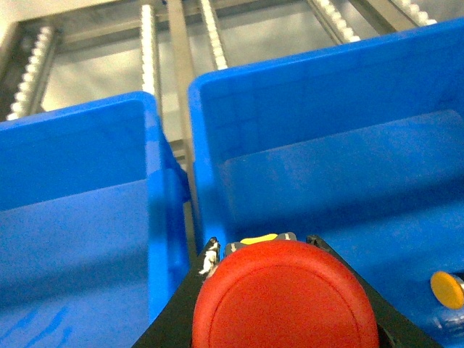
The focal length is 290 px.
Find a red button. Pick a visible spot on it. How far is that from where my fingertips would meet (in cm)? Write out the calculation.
Where the fingertips would meet: at (263, 247), depth: about 10.0 cm
Red button: at (284, 299), depth: about 6.1 cm
Forward = object depth - fingertip depth = 6.1 - 10.0 = -3.9 cm
Right of the fingertips: about 0.1 cm
Down from the fingertips: about 0.2 cm
Total distance = sqrt(forward^2 + right^2 + down^2) = sqrt((-3.9)^2 + 0.1^2 + 0.2^2) = 3.9 cm
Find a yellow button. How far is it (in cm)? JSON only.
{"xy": [447, 289], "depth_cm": 31.2}
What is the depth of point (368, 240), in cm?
38.8
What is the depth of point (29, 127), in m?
0.33
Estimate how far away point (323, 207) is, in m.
0.42
